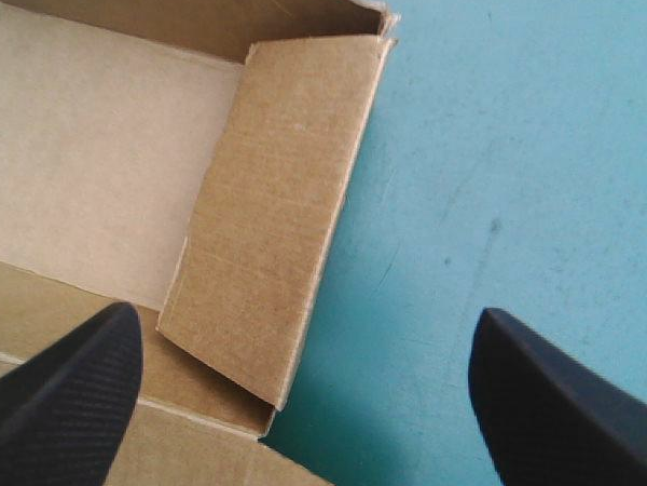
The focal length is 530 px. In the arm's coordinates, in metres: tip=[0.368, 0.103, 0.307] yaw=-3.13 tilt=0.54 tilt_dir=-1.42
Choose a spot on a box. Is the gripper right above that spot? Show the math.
Box: pixel (162, 122)
Going straight down, the gripper lands at: (329, 312)
Offset right in the picture ~ -0.117 m
Offset up in the picture ~ 0.125 m
Picture right, in the arm's axes = (cos(yaw), sin(yaw)) = (cos(-3.13), sin(-3.13)) = (-1.000, -0.012)
Picture up, in the arm's axes = (-sin(yaw), cos(yaw)) = (0.012, -1.000)
Move = offset right * picture right + offset up * picture up = -0.117 * (-1.000, -0.012) + 0.125 * (0.012, -1.000) = (0.119, -0.124) m
Target = tip + move = (0.368, 0.103) + (0.119, -0.124) = (0.487, -0.021) m
Length of the move = sqrt(0.119**2 + (-0.124)**2) = 0.172 m
Lined up (within 0.02 m)? 0.172 >= 0.02, so no
